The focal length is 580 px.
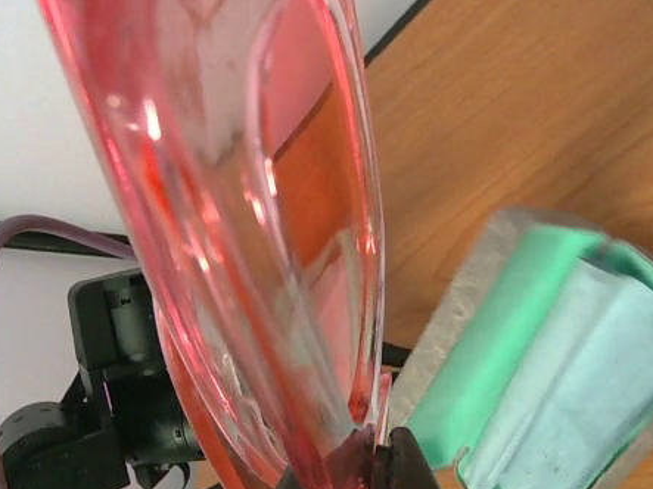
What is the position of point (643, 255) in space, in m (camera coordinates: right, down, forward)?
(0.135, 0.005, 0.239)

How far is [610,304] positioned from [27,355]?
743mm

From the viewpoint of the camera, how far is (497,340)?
0.889 ft

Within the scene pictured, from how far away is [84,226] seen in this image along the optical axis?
32.33 inches

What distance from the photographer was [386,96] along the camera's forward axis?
454mm

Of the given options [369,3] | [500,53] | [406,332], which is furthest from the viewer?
[369,3]

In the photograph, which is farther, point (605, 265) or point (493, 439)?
point (493, 439)

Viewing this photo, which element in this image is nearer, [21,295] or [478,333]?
[478,333]

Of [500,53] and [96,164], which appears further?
[96,164]

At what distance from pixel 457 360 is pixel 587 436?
0.07 meters

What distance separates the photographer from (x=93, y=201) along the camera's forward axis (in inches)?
29.73

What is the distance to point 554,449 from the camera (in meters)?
0.27

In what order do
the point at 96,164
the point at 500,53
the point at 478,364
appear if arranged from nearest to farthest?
the point at 478,364 < the point at 500,53 < the point at 96,164

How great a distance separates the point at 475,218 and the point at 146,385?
0.22 meters

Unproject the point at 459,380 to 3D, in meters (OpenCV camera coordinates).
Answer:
(0.066, 0.067, 0.282)

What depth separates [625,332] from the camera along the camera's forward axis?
0.24 m

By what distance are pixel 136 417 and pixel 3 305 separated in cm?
53.6

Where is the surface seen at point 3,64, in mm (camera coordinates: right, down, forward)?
(-274, -153, 496)

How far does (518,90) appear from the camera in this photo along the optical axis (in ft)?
1.10

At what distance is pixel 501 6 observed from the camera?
1.161 ft

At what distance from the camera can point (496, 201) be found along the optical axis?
0.34 m

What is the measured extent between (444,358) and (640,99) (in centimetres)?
15.3

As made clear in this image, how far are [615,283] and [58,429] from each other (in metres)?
0.29
